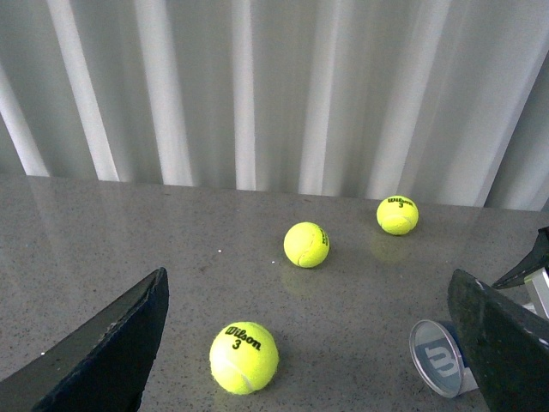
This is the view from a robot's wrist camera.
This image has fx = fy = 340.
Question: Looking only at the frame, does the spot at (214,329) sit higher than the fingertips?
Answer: No.

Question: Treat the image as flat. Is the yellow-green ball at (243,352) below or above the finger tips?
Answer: The yellow-green ball at (243,352) appears below the finger tips in the image.

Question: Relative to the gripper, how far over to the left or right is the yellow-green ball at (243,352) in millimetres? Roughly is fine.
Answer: Roughly 37 millimetres to the left for the yellow-green ball at (243,352).

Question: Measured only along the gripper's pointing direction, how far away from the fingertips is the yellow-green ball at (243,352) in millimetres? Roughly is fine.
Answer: Looks like 132 millimetres.

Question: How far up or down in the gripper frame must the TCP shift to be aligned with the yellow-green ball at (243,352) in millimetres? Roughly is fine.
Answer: A correction of 203 millimetres down.

